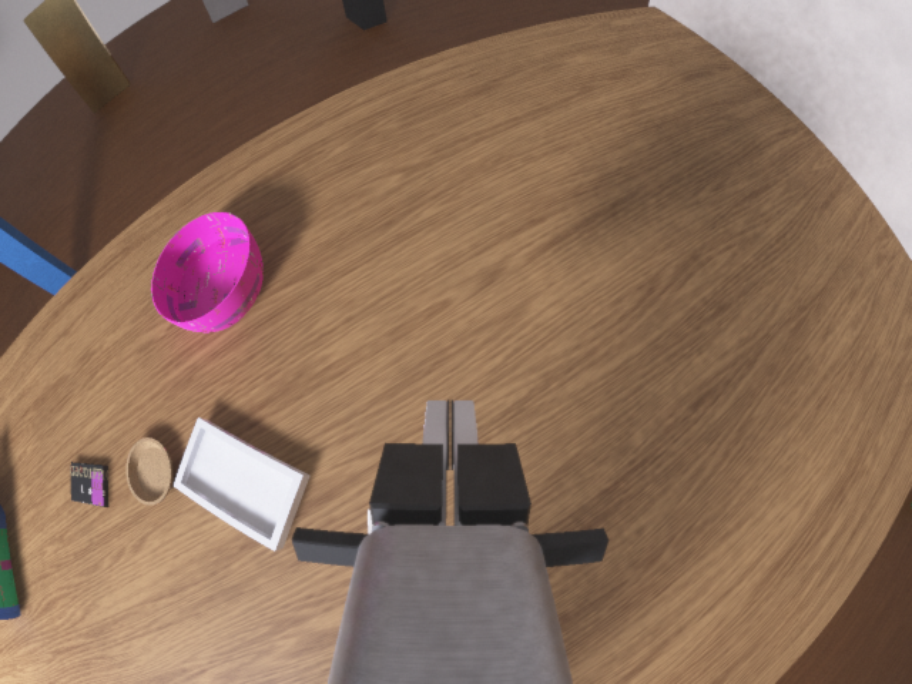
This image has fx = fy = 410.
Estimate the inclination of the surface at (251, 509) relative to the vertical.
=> 90°
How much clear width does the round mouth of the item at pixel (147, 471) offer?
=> 52 millimetres
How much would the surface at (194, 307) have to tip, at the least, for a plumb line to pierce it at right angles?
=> 0°
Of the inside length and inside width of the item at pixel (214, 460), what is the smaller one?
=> 49 millimetres
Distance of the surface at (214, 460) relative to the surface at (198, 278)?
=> 165 millimetres
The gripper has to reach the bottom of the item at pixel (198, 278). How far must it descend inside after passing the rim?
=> 34 millimetres
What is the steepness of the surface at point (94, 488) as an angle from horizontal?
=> 0°
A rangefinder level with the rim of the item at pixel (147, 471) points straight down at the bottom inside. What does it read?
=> 8 millimetres
